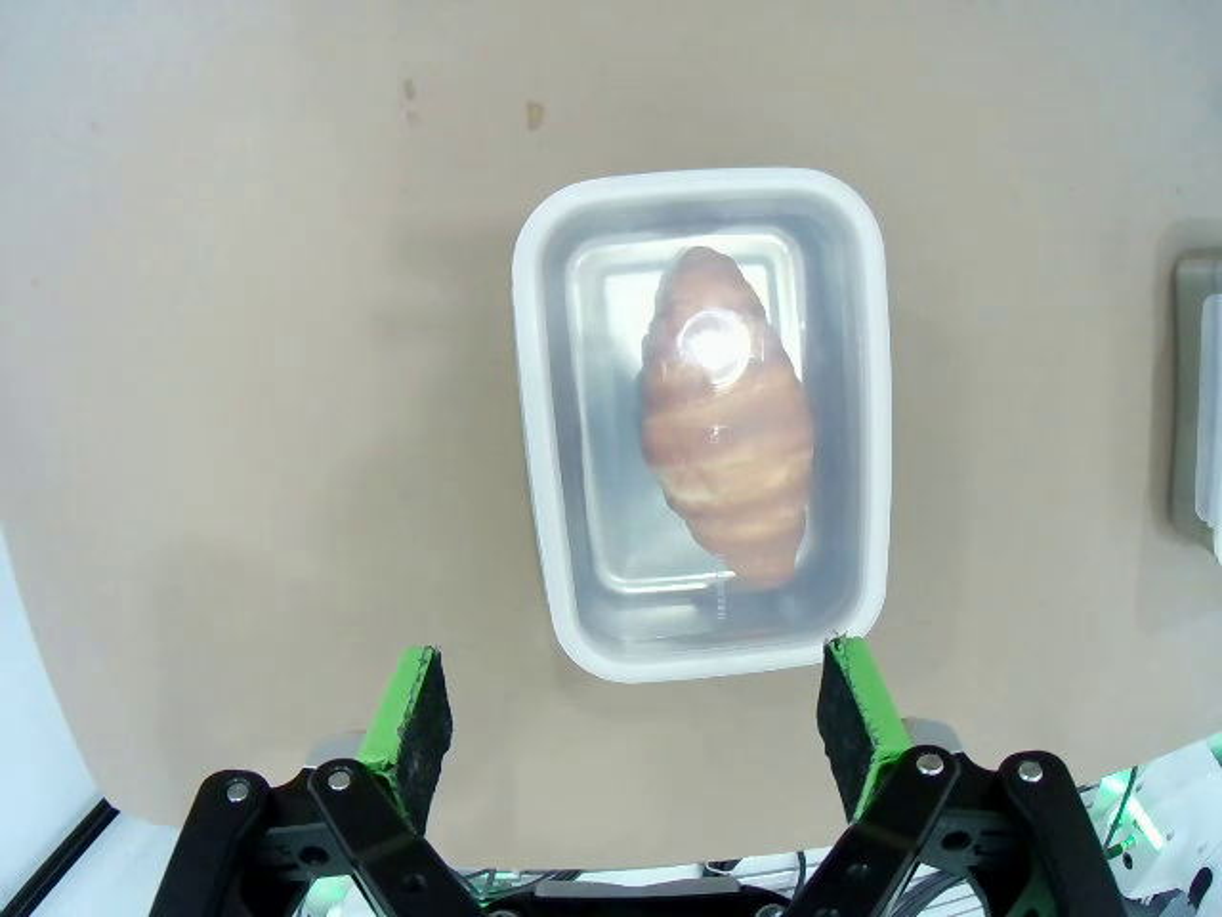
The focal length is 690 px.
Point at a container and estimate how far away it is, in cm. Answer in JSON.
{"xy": [646, 610], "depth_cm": 32.7}
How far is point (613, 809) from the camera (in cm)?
35.9
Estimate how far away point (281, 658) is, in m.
0.337
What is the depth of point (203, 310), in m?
0.292
